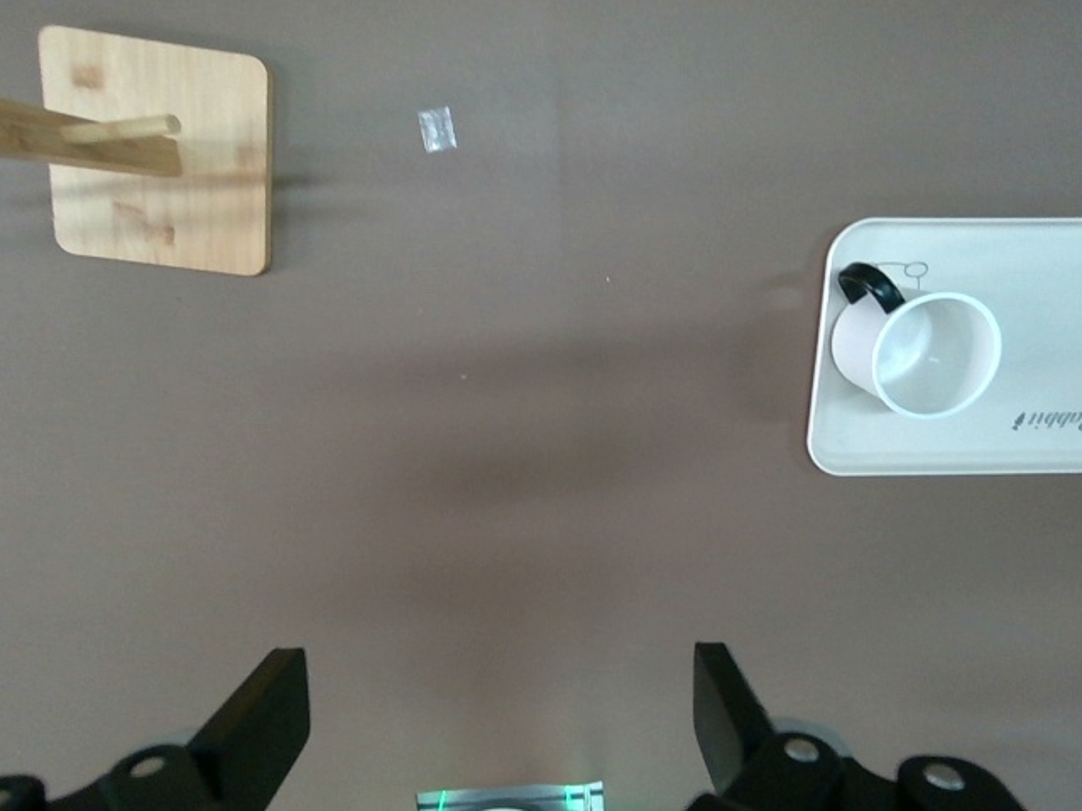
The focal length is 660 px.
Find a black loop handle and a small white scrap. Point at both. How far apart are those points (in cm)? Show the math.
Black loop handle: at (863, 279), depth ≈ 47.7 cm
Small white scrap: at (437, 127), depth ≈ 49.9 cm
Difference in the image plane ≈ 33.8 cm
Depth difference = 49.9 − 47.7 = 2.2 cm
Straight-line distance = √(difference in the image plane² + depth difference²) = √(33.8² + 2.2²) = 33.9 cm
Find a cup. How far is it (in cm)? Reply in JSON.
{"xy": [922, 353], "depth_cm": 55.7}
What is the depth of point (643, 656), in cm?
63.2
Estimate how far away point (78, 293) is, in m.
0.526
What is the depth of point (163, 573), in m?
0.596
